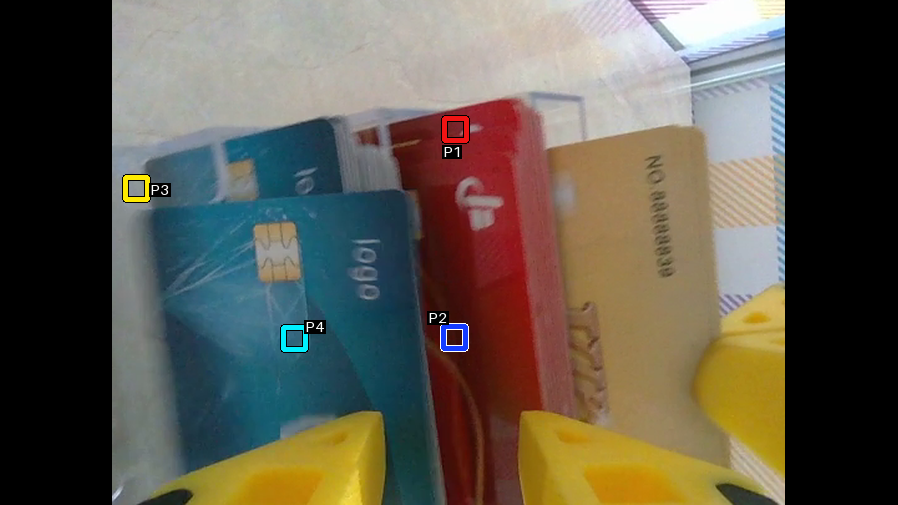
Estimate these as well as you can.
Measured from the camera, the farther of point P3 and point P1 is point P3.
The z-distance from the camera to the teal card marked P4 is 9.6 centimeters.
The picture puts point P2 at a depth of 9.8 centimeters.
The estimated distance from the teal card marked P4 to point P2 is 3.2 centimeters.
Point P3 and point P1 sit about 9.6 centimeters from each other.
